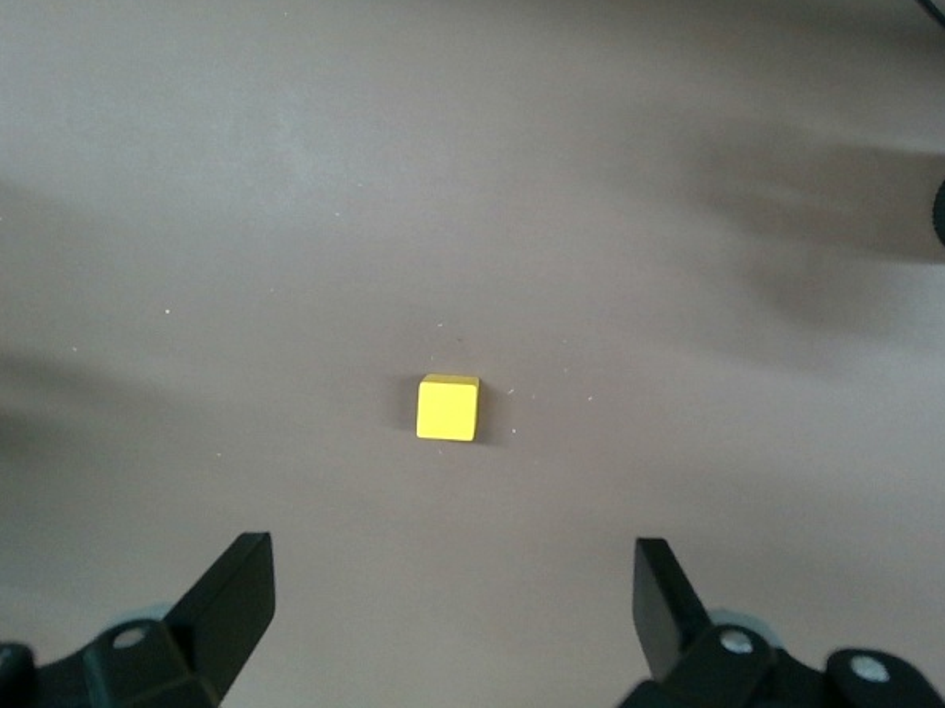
**Question:** how far is the yellow block away from the gripper tips
[A] 0.77 m
[B] 3.38 m
[C] 1.61 m
[D] 0.37 m
**Answer:** [D] 0.37 m

